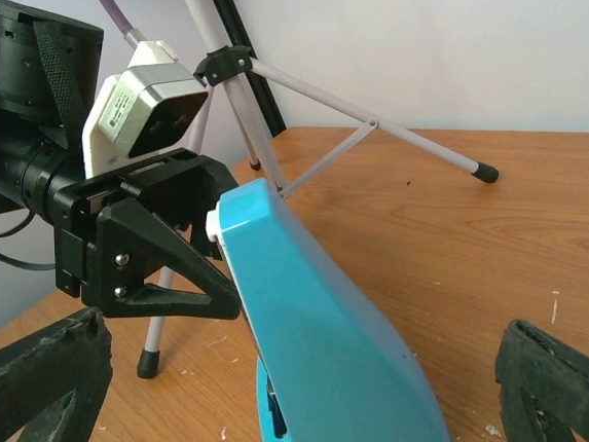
<question>Determine the left-right offset of the thin white rod at column 262, row 69 from the fingertips. Report lengths in m.</question>
<answer>Left 0.046 m</answer>
<question>The thin white rod at column 262, row 69 — how far ahead of the fingertips along the approach axis in m?</question>
<answer>Approximately 0.370 m</answer>
